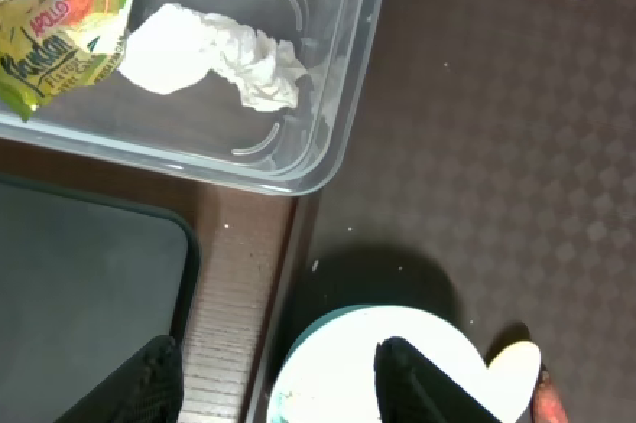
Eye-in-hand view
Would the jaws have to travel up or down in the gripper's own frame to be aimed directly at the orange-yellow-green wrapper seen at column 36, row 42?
In gripper coordinates, pointing straight at the orange-yellow-green wrapper seen at column 36, row 42 requires the gripper to move up.

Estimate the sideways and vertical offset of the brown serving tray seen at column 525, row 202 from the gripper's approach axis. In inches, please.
The in-plane displacement from the gripper axis to the brown serving tray seen at column 525, row 202 amounts to 6.2 in right and 2.4 in down.

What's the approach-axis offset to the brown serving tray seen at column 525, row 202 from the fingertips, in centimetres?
Around 19.3 cm to go.

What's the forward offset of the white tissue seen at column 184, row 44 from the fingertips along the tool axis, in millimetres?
About 177 mm, forward only.

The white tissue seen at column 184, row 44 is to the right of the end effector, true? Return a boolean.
false

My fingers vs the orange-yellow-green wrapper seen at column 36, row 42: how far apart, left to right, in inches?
4.2 in left to line up with the orange-yellow-green wrapper seen at column 36, row 42.

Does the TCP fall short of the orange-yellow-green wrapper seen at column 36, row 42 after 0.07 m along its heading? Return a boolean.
true

